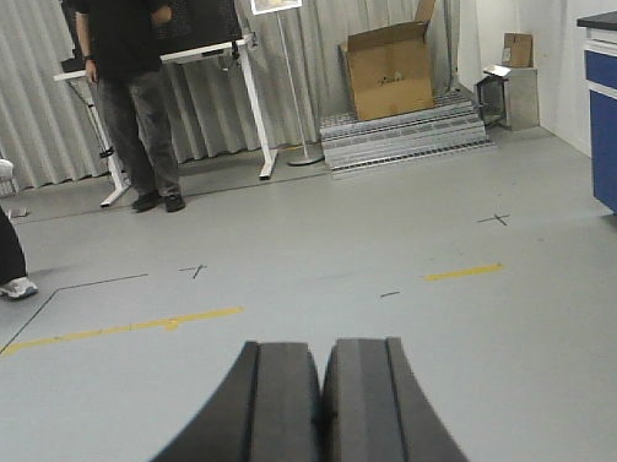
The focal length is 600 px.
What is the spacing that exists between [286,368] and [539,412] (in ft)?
4.88

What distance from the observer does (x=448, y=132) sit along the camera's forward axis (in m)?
3.61

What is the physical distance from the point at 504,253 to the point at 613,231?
410 mm

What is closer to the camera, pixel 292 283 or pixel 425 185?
pixel 292 283

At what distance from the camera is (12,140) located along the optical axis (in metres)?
4.51

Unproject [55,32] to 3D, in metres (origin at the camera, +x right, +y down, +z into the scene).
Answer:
(-1.736, -1.369, 4.231)

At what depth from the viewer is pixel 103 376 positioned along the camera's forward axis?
1.97 metres

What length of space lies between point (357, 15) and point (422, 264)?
2494 mm

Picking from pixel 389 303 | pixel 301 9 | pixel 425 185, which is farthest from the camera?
pixel 301 9

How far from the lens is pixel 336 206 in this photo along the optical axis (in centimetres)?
307.5

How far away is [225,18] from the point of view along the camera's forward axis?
349.0cm

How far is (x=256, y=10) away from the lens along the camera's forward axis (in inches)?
142.48

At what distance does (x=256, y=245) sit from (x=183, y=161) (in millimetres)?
1967

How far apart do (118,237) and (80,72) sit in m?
1.04

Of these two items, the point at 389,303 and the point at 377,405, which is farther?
the point at 389,303

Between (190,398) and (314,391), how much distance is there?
174.7cm

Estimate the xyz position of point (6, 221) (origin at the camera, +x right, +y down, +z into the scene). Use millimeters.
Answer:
(-1341, -44, 2743)

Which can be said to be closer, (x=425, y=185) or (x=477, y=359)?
(x=477, y=359)

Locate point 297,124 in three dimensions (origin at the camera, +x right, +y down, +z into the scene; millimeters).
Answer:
(-80, -779, 4416)

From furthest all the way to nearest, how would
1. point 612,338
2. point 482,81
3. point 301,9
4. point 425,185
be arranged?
point 301,9
point 482,81
point 425,185
point 612,338

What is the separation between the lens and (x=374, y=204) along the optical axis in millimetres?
2991

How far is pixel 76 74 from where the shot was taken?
11.714 ft

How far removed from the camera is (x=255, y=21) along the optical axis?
4.16 metres
